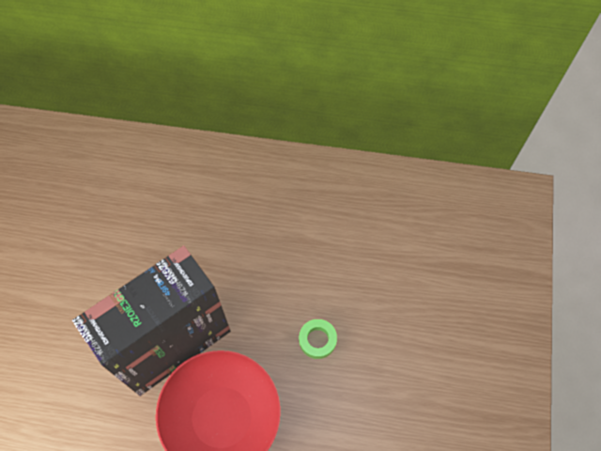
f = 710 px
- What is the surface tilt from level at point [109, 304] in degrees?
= 0
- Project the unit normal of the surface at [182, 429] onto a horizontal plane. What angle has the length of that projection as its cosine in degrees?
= 60
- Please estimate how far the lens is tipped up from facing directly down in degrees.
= 23
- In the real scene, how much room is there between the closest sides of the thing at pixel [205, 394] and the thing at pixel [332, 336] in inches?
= 2.7
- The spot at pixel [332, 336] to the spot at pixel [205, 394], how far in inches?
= 7.9
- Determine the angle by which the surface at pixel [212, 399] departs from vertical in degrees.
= 90
